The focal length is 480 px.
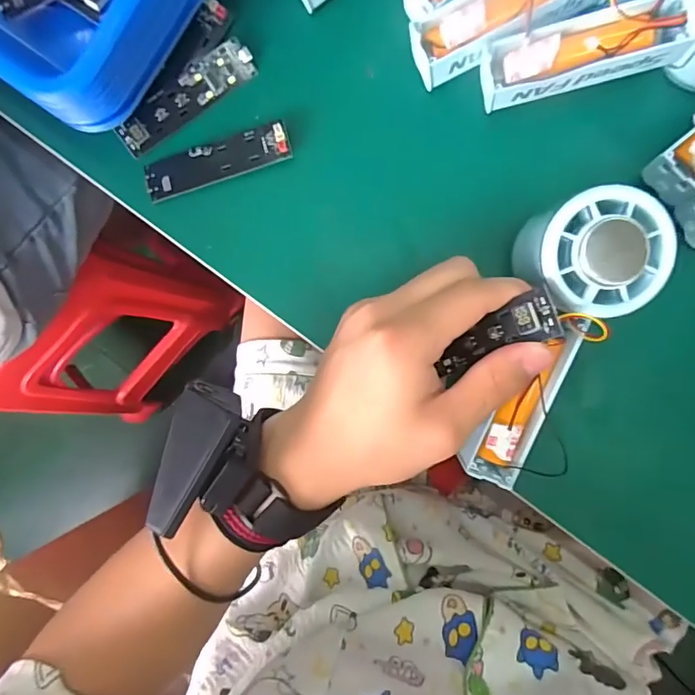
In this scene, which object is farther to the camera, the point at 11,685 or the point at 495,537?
the point at 495,537

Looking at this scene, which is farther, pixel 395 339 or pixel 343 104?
pixel 343 104

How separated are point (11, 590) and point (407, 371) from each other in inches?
27.66

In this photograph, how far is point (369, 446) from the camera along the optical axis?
22.6 centimetres

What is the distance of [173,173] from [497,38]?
196 mm

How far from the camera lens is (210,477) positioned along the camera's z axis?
22.5 centimetres

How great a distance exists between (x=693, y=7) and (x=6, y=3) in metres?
0.346

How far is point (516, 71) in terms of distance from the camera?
246 millimetres

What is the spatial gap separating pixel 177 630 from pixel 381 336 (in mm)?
238

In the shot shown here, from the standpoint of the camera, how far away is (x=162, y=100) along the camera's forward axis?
0.291 metres

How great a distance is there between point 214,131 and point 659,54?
24.2cm

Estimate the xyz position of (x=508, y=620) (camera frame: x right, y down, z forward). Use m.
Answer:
(0.115, 0.195, 0.343)

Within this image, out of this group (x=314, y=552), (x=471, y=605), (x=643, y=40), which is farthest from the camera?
(x=314, y=552)

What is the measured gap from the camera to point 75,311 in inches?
25.94

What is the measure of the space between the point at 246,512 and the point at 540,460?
149mm

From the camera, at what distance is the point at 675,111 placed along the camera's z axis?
0.896 ft

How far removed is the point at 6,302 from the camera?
0.512 meters

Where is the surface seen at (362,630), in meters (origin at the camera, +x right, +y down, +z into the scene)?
(0.011, 0.214, 0.363)

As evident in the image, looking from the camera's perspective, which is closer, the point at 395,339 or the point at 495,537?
the point at 395,339

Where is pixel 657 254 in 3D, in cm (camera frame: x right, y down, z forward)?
(13.8, -4.1, 21.4)

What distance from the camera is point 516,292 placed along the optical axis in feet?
0.717

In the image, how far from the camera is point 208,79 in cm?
28.8

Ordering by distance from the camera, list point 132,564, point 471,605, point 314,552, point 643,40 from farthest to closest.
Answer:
point 314,552 > point 471,605 > point 132,564 > point 643,40
